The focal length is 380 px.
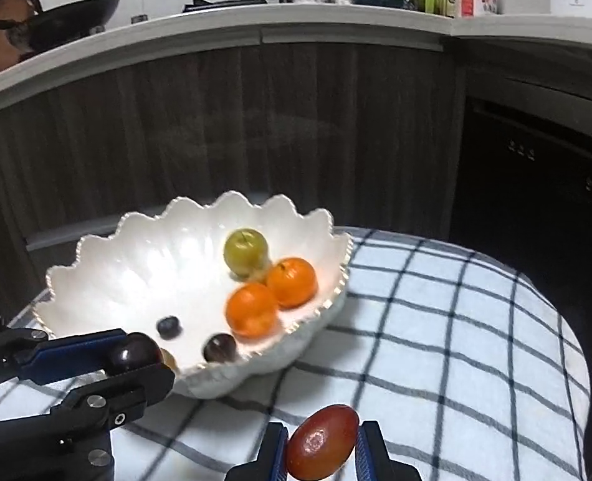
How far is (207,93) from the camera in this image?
2.262 ft

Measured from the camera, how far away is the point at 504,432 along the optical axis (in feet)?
0.685

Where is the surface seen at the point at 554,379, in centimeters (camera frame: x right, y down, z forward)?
(21.0, 10.1, 24.5)

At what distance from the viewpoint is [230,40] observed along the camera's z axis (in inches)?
25.57

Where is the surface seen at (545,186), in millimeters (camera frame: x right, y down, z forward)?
(377, -105, 502)

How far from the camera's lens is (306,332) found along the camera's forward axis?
0.245 meters

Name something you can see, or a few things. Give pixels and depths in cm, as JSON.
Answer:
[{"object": "red oval fruit", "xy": [322, 443], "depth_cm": 10.3}, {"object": "small round table", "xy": [503, 337], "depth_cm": 29.7}, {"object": "bowl", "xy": [116, 287], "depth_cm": 37.5}]

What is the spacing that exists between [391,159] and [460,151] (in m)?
0.149

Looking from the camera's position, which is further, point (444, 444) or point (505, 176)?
point (505, 176)

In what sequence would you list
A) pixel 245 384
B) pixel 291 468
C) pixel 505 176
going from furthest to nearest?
1. pixel 505 176
2. pixel 245 384
3. pixel 291 468

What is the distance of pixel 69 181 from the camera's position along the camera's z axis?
0.715m

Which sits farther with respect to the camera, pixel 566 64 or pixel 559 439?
pixel 566 64

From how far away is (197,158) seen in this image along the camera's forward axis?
745mm

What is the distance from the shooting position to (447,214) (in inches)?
33.32

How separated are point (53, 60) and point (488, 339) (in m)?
0.828

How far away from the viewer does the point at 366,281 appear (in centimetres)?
39.3

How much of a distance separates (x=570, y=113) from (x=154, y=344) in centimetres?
56.6

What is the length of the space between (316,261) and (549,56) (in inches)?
18.86
